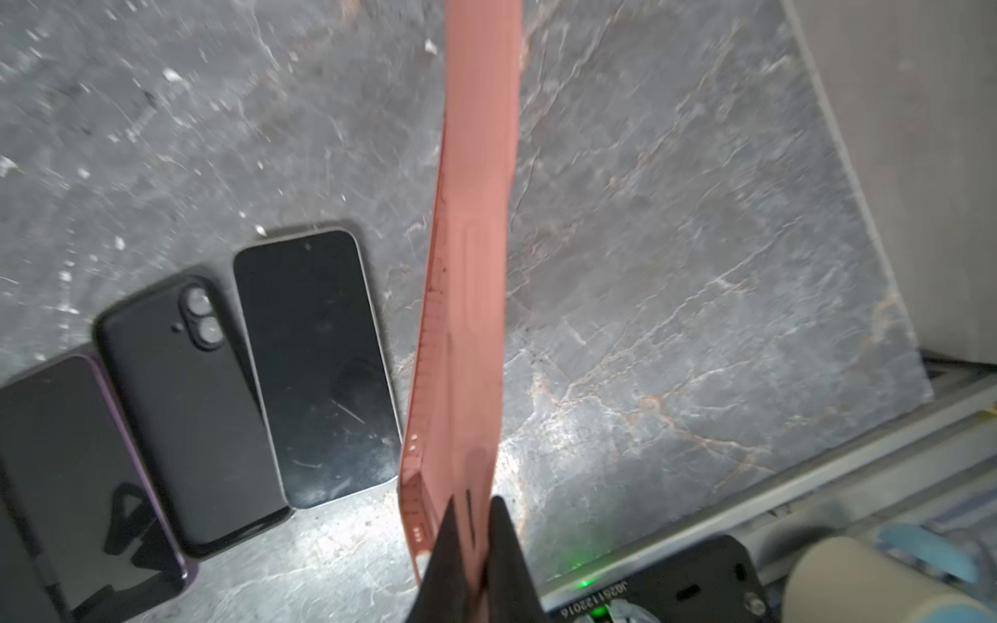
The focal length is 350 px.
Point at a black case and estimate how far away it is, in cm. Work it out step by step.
Position in the image: (192, 411)
Opposite edges: (148, 289), (243, 539)
Span in the image = sqrt((243 - 148)^2 + (539 - 289)^2) = 267 px
Physical span ≈ 15.4 cm
Distance from the camera = focal length * physical span / span in the image = 350 * 15.4 / 267 = 20.2 cm
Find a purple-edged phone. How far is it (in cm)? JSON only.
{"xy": [81, 504], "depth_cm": 20.6}
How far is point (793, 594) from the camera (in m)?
0.210
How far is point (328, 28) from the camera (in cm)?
22.0
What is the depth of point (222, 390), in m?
0.213
